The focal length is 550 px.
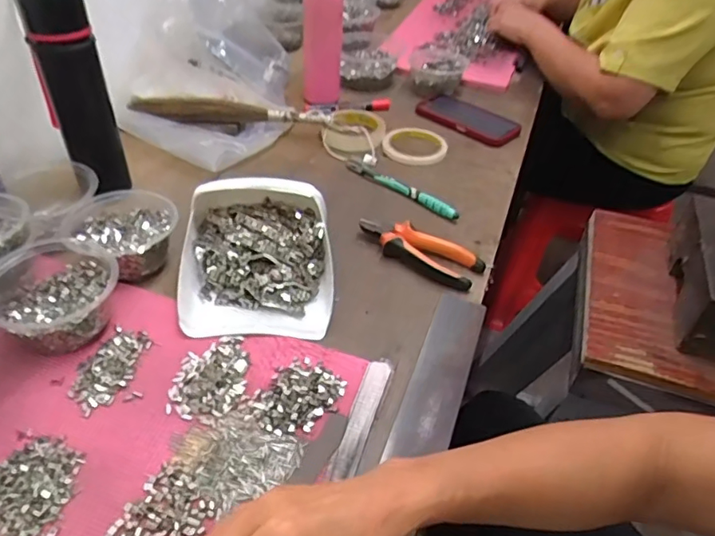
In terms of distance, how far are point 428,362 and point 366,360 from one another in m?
0.061

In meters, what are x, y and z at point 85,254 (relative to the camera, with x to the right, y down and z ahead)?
(-0.270, -0.013, 0.533)

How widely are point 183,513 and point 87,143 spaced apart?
18.00 inches

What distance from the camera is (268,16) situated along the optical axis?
1.193m

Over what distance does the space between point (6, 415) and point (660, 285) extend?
2.352 feet

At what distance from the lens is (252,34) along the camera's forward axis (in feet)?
3.065

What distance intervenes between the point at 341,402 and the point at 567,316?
56.5cm

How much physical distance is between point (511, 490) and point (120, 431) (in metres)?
0.307

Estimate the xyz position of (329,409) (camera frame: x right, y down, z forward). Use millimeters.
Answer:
(-24, 122, 465)

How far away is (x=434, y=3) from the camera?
1344 mm

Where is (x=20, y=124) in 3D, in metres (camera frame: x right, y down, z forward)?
(-0.445, -0.190, 0.710)

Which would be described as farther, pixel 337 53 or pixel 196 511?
pixel 337 53

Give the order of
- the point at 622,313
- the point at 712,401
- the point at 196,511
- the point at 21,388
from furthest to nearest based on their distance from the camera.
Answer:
the point at 622,313 → the point at 712,401 → the point at 21,388 → the point at 196,511

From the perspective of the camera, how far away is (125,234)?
0.603 metres

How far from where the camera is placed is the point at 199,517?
0.389 metres

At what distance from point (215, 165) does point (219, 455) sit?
41.9cm

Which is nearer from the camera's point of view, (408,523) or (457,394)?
(408,523)

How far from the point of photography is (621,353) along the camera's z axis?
0.599m

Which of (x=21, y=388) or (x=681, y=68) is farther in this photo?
(x=681, y=68)

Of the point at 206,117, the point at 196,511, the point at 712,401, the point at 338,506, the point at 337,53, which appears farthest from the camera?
the point at 337,53

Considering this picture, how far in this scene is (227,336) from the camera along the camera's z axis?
20.36 inches

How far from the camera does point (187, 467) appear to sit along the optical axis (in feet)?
1.365

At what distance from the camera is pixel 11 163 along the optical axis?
0.744 m
